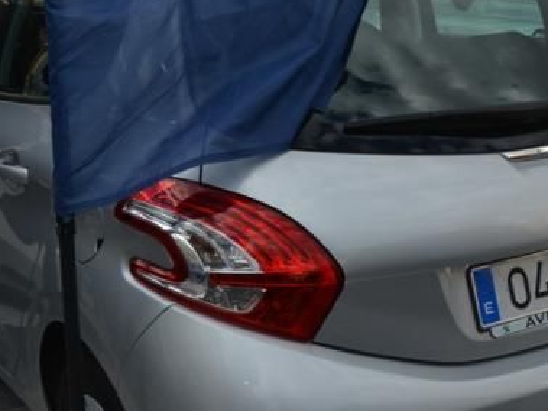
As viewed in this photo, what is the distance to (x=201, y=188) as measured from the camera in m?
2.40

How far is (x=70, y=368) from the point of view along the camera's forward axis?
2506 mm

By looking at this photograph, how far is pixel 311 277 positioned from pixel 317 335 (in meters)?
0.11

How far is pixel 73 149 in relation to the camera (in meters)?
2.22

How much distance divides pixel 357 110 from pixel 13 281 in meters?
1.14

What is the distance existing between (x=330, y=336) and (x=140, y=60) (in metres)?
0.63

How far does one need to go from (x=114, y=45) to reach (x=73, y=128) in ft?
0.54

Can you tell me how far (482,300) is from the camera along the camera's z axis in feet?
7.95

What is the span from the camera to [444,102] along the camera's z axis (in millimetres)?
2568

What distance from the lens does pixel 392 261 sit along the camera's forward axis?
7.65ft

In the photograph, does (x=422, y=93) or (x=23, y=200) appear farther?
(x=23, y=200)

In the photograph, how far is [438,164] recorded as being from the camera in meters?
2.45

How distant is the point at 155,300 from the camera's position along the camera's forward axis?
2.42 m

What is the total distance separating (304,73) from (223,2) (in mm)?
218

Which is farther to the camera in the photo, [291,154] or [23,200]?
[23,200]

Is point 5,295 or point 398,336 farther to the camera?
point 5,295

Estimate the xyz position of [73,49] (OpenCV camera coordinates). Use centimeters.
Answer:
(-35, -27, 218)

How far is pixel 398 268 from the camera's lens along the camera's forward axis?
7.67 ft

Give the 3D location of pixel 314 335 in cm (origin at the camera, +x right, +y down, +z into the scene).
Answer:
(8, 24, 232)

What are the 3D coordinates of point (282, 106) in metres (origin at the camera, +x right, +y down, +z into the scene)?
(0.02, -0.19, 2.39)

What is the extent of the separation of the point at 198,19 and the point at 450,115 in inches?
22.9
